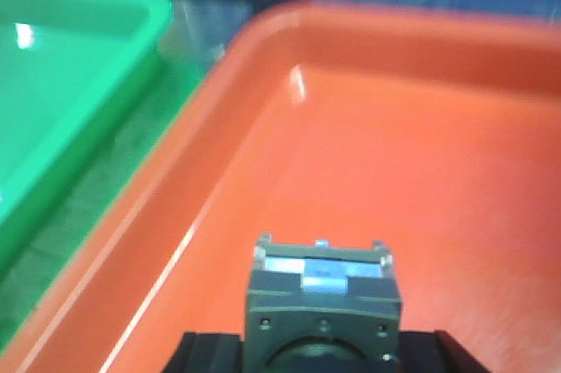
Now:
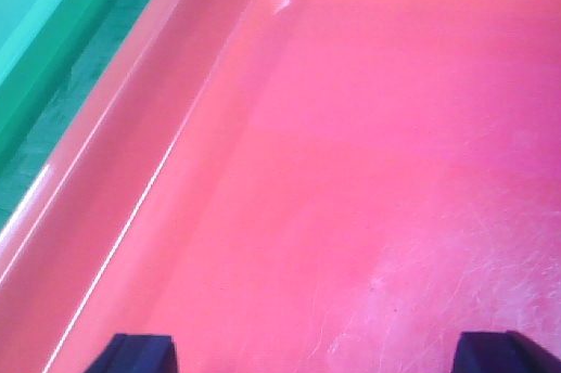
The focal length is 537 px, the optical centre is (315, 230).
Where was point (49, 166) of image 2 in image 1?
[107, 219]
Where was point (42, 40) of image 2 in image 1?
[96, 115]
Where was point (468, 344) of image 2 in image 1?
on the gripper
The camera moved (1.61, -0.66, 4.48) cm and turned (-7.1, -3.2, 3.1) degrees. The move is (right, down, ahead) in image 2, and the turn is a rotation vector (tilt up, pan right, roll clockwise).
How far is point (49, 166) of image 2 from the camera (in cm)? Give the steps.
Match in image 1: (107, 219)
Lens distortion: small
With the camera's turn undone = (107, 219) rotated by (7.1, 3.2, -3.1) degrees = (137, 163)
Shift in x = 137 - 49 = 88 px
Pixels from centre = 137 - 315 = -178 px
Depth = (focal length · move right - pixels from centre · move ahead) / shift = (537 · 1.61 - (-178) · 4.48) / 88 = (864.57 - (-797.44)) / 88 = 1662.01 / 88 = 18.9 cm
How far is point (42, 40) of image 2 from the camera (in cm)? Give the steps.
Match in image 1: (96, 115)
Lens distortion: small
With the camera's turn undone = (96, 115) rotated by (7.1, 3.2, -3.1) degrees = (116, 58)
Shift in x = 116 - 42 = 74 px
Pixels from centre = 116 - 315 = -199 px
Depth = (focal length · move right - pixels from centre · move ahead) / shift = (537 · 1.61 - (-199) · 4.48) / 74 = (864.57 - (-891.52)) / 74 = 1756.09 / 74 = 23.7 cm
